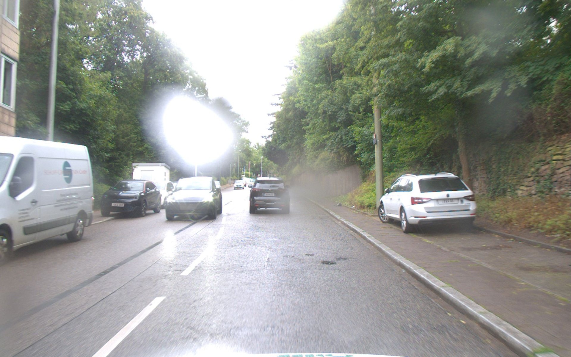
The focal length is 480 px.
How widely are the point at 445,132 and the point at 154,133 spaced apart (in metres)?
42.9

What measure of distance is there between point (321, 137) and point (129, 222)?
25697mm

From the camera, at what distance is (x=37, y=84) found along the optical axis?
2042 centimetres

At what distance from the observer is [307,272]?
817cm

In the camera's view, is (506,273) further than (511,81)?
No

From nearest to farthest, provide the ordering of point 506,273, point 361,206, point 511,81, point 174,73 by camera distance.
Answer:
1. point 506,273
2. point 511,81
3. point 361,206
4. point 174,73

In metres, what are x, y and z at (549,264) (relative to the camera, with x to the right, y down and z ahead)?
(4.15, 1.36, 7.70)

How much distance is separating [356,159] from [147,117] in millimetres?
28479

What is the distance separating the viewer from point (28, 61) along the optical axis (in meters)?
19.1

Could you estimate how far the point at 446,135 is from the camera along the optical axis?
17.2 m

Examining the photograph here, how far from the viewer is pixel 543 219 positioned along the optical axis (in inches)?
422

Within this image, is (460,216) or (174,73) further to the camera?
(174,73)

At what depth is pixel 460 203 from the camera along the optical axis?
39.1 ft

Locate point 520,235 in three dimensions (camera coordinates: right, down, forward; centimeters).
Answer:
(509, 126, 1060)

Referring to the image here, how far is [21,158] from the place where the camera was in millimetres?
9622

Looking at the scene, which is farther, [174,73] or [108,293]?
[174,73]

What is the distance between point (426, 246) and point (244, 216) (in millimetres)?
10872

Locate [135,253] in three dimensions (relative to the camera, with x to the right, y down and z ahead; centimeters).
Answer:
(-331, 158, 1026)

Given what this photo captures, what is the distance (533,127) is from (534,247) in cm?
453

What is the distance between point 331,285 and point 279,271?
127 centimetres

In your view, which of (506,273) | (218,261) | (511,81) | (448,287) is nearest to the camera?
(448,287)

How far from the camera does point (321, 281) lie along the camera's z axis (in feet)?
24.6

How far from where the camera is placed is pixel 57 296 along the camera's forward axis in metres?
6.40
